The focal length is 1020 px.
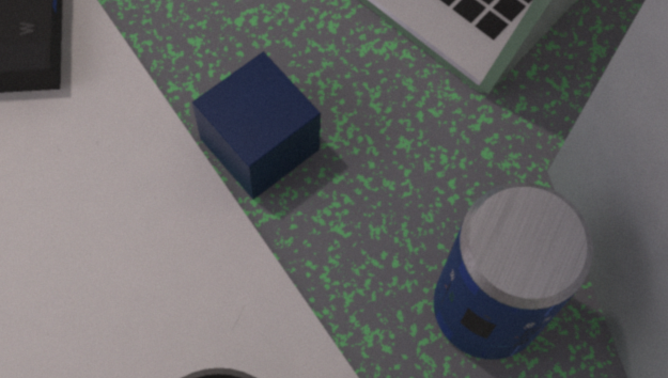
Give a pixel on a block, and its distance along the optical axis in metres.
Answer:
(258, 124), 0.595 metres

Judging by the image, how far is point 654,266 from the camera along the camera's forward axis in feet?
1.716

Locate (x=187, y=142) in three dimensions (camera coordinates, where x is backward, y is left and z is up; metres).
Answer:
(-0.646, 0.092, 0.029)

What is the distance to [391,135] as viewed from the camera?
65.4 cm

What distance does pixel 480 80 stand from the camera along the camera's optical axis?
657 millimetres

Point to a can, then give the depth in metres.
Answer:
(511, 269), 0.495 metres

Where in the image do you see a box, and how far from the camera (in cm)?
(0, 24), 64.2 cm

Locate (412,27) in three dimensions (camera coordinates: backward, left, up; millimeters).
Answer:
(-670, -51, 107)

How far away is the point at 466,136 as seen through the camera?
655 millimetres

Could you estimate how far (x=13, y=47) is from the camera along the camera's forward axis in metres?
0.636

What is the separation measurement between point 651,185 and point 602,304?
130mm

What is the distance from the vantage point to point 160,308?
0.606m

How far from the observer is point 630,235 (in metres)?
0.544

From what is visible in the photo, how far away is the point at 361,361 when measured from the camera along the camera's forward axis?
0.600 metres
